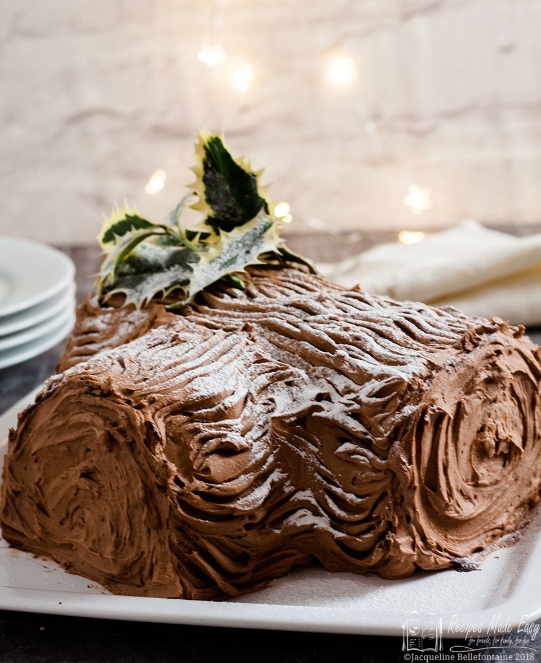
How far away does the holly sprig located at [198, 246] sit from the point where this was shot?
62.1 centimetres
